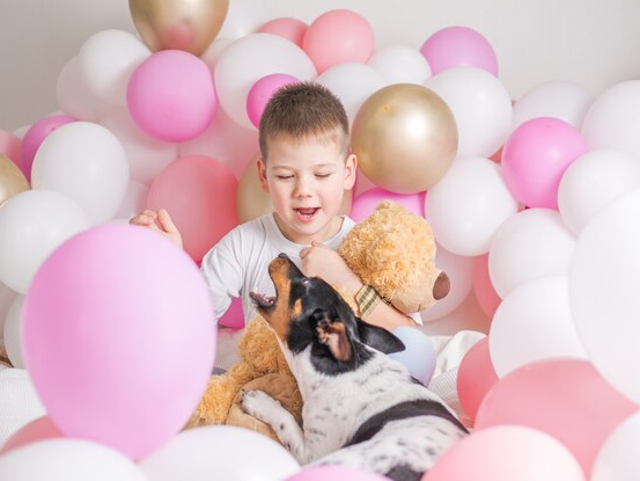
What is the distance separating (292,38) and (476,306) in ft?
3.92

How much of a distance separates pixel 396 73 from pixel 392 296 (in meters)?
1.25

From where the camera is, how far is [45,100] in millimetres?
4082

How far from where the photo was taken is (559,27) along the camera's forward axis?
143 inches

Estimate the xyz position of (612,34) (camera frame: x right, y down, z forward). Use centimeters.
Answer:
(117, -82, 358)

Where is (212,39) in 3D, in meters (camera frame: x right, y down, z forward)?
(-0.38, -0.71, 3.21)

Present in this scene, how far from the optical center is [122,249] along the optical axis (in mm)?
1132

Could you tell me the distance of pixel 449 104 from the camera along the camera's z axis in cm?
299

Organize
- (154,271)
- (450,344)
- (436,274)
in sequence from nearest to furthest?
(154,271), (436,274), (450,344)

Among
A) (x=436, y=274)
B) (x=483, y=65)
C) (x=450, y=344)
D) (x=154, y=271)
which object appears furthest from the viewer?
(x=483, y=65)

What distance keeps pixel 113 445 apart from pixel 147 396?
0.08 metres

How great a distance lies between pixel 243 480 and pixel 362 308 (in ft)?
3.38

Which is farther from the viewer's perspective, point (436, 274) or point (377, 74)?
point (377, 74)

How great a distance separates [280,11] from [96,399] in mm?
2911

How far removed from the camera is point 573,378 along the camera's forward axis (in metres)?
1.32

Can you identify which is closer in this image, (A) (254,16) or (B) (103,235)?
(B) (103,235)

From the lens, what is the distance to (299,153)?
2292 mm

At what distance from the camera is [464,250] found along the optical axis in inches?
118

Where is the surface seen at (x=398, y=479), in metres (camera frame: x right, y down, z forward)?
(0.13, 0.38, 1.45)

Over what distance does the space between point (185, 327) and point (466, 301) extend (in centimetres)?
232

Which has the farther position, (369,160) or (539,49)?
(539,49)

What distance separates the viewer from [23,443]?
123 centimetres

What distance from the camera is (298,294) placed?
6.17 feet
